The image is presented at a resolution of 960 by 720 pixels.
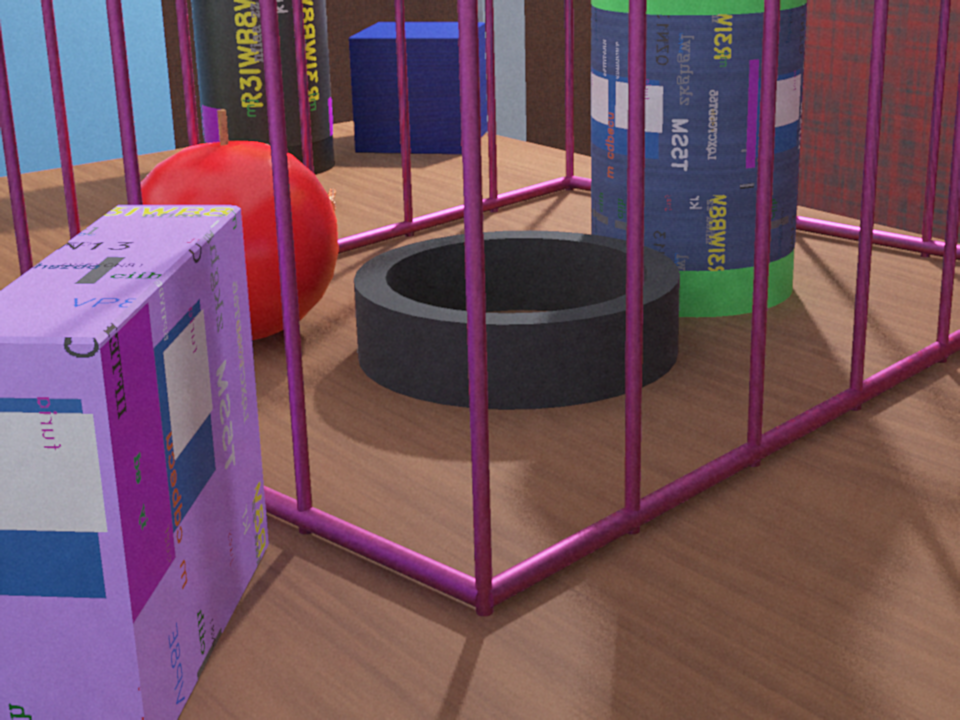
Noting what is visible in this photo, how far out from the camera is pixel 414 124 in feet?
2.283

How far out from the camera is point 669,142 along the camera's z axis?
1.458 feet

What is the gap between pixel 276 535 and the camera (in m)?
0.326

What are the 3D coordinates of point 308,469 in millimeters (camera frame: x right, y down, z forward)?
(-37, 24, 322)

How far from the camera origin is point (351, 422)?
38.7 centimetres

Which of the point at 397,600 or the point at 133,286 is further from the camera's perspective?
the point at 397,600

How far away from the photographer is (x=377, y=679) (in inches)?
10.64

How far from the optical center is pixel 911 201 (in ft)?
2.573

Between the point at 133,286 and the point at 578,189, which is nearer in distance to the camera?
the point at 133,286

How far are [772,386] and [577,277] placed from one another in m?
0.084

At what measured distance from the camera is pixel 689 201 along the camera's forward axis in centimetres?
44.9

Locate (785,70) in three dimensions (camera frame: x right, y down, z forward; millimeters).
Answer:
(92, -87, 444)

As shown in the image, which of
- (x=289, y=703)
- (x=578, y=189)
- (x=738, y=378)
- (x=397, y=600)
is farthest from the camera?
(x=578, y=189)

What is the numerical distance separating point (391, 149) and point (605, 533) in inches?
16.48

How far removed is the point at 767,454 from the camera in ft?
1.164

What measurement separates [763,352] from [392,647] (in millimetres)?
119

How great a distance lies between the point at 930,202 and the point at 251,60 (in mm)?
293
